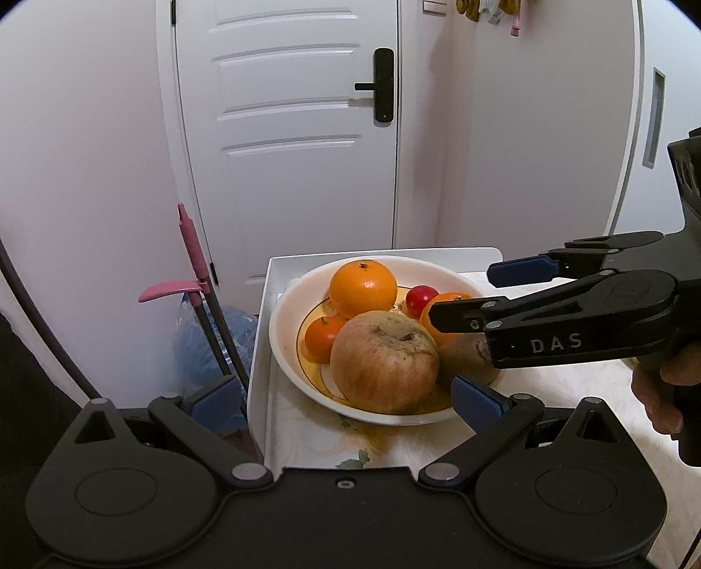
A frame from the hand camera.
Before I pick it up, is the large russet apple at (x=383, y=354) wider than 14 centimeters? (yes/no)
No.

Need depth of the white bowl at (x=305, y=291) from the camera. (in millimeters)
The depth is 311 millimeters.

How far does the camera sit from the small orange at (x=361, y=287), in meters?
Depth: 0.282 meters.

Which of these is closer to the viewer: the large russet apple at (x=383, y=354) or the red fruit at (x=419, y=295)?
the large russet apple

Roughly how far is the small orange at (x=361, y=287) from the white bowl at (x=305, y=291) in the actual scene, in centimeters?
Roughly 6.0 centimeters in a straight line.

